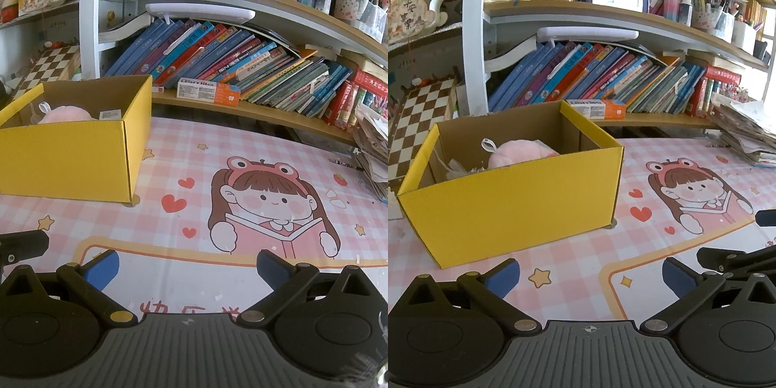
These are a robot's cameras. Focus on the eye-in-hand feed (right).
Camera distance of the open yellow cardboard box @ x=513, y=205? Measure in inches. Reply in plain English. -> From the lens, the open yellow cardboard box @ x=513, y=205 is about 8.7 inches away.
Determine whether the pink plush toy @ x=519, y=152 is positioned at a distance of less than 16 inches from the camera. -> yep
Which would the camera see as farther away: the surface at x=625, y=148 or the pink checked table mat @ x=578, y=254? Reply in plain English. -> Comparing the surface at x=625, y=148 with the pink checked table mat @ x=578, y=254, the object at greater depth is the surface at x=625, y=148.
what is distance of the surface at x=686, y=142 to the camera
Measure in inches. Reply in plain English. -> Along the camera's viewing axis, the surface at x=686, y=142 is 22.6 inches out.
how far away is the surface at x=672, y=146 from the camera in this shot
Measure in inches. Reply in plain English. -> The range from the camera to the surface at x=672, y=146 is 21.3 inches.
please estimate depth for the surface at x=530, y=356
Measure in inches. Reply in plain English. -> Relative to the camera, the surface at x=530, y=356 sits at a depth of 1.8 inches.
So which is further, the surface at x=481, y=98 or the surface at x=502, y=88? Reply in plain English. -> Measured from the camera, the farther of the surface at x=481, y=98 and the surface at x=502, y=88 is the surface at x=502, y=88.
